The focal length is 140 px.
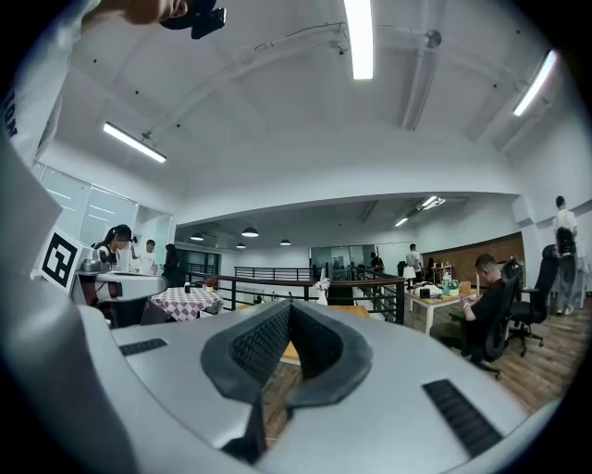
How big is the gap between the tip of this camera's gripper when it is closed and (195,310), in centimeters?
193.9

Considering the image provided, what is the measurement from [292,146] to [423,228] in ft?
21.30

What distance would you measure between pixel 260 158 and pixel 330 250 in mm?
5823

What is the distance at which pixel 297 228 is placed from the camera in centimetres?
740.5

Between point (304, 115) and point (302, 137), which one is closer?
point (304, 115)

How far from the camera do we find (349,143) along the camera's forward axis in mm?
2101

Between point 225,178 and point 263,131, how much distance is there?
130.7 centimetres

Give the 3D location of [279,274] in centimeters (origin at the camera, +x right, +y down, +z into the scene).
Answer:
(-74.6, 220.3, 748.9)

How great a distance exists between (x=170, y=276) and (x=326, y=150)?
4.03 meters

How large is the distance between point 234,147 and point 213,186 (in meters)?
1.05

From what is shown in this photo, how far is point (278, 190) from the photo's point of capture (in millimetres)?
2320

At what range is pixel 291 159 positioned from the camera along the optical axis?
239.0cm

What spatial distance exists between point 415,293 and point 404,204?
4768mm

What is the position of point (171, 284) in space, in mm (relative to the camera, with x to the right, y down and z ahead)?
(-2622, 1087, 2364)

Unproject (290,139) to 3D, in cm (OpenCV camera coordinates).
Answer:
(-5.0, -189.5, 249.1)

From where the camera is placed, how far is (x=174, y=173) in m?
2.98

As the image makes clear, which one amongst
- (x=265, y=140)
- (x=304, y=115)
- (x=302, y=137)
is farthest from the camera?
(x=265, y=140)

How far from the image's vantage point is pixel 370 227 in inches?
250.44

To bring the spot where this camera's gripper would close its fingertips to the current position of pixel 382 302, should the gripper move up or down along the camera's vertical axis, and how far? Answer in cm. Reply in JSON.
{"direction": "down", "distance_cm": 153.0}

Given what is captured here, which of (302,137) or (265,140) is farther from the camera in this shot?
(265,140)

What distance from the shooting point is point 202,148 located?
274.2cm

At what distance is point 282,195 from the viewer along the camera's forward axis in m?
2.27

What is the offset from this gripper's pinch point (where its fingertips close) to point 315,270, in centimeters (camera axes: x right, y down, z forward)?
(120.8, 190.4, 721.5)

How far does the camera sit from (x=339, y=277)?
6.92m

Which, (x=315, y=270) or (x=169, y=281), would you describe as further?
(x=315, y=270)

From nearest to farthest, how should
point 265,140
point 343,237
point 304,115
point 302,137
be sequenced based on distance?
point 304,115 < point 302,137 < point 265,140 < point 343,237

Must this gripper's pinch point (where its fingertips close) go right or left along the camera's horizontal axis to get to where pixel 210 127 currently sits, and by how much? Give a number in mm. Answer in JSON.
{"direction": "left", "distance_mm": 1721}
